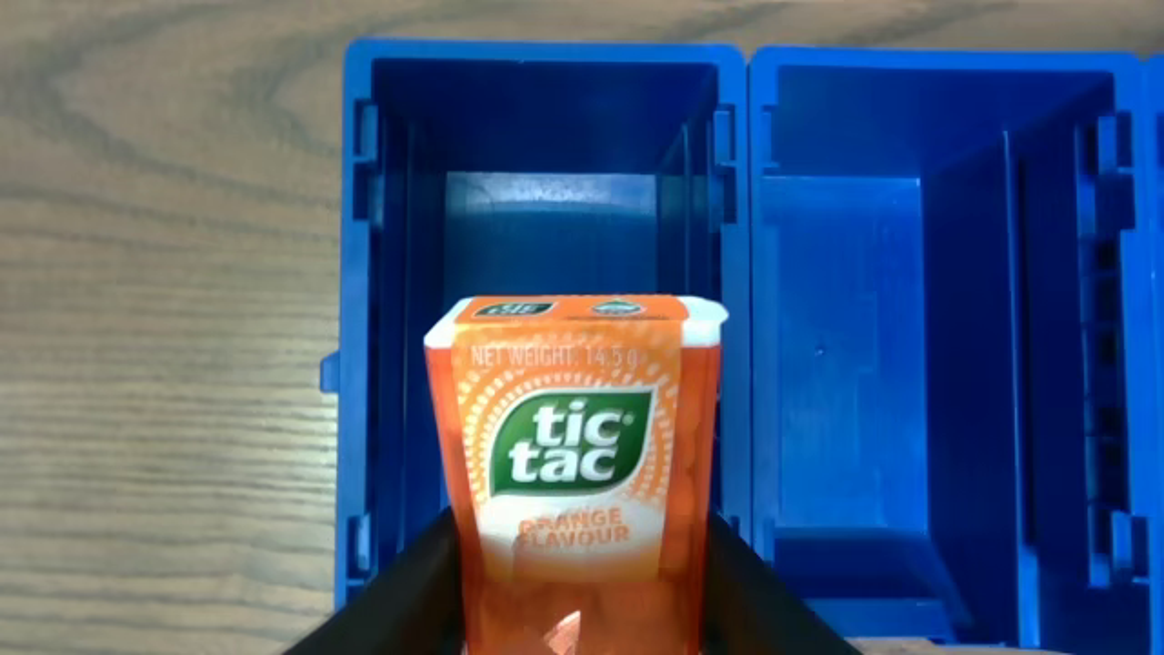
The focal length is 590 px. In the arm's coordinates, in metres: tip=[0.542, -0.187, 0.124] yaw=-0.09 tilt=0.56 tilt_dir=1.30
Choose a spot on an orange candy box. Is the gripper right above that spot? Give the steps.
Orange candy box: at (582, 463)
Going straight down, the gripper lands at: (570, 547)
Error right in the image ≈ 0.001 m
Error up in the image ≈ 0.016 m
Image right, in the arm's axes = (cos(yaw), sin(yaw)) = (cos(-0.09), sin(-0.09)) = (0.996, -0.090)
Image up, in the arm's axes = (-sin(yaw), cos(yaw)) = (0.090, 0.996)
Move = error right · image right + error up · image up = 0.001 · (0.996, -0.090) + 0.016 · (0.090, 0.996) = (0.002, 0.016) m
Goal = tip + move = (0.542, -0.187) + (0.002, 0.016) = (0.544, -0.171) m
Distance to move = √(0.002² + 0.016²) = 0.016 m
Lined up (within 0.02 m)? 0.016 < 0.02, so yes
